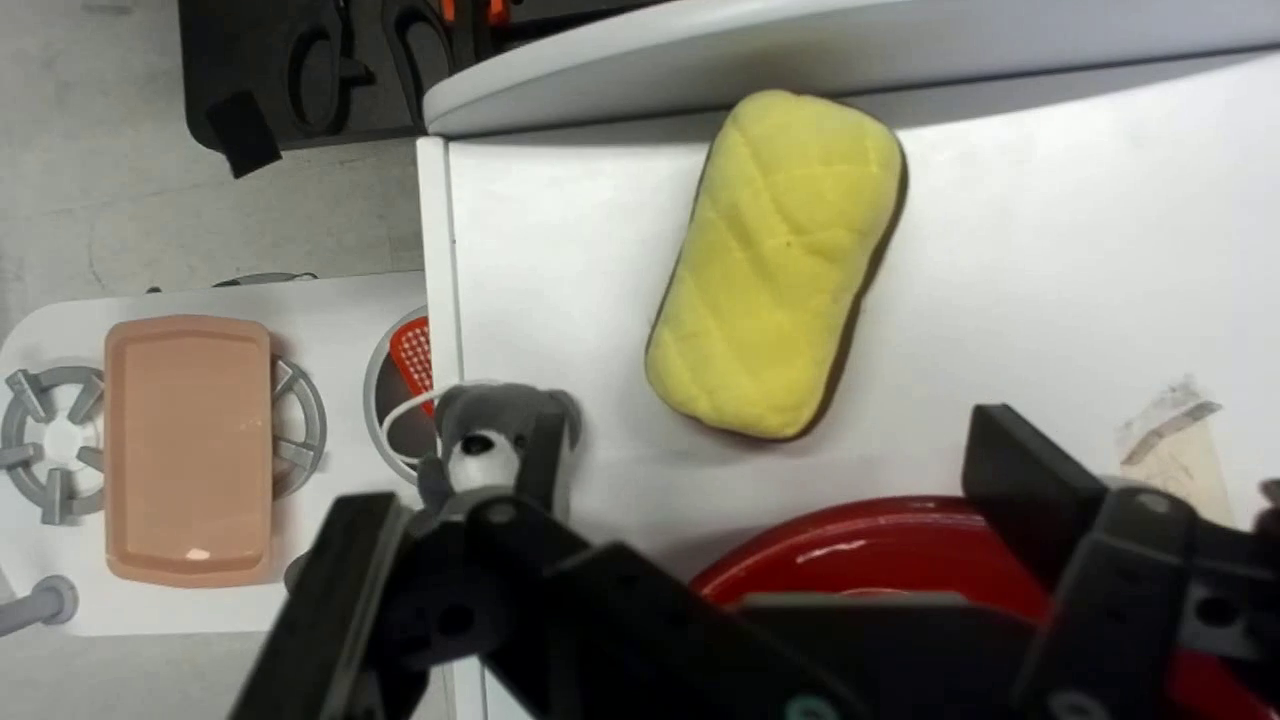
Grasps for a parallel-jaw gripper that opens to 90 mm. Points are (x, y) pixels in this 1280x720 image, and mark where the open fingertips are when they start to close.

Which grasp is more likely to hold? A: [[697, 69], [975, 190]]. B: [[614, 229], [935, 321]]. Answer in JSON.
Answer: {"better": "B", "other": "slips"}

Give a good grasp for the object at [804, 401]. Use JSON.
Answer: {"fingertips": [[647, 231], [897, 318]]}

